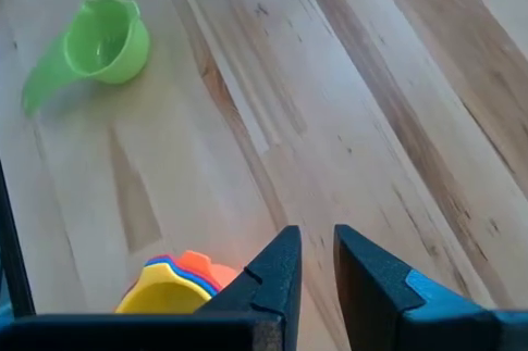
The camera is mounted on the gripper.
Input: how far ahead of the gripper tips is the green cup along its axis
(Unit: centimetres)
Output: Looks like 22.3 cm.
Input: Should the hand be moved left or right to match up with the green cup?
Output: Confirmed: left.
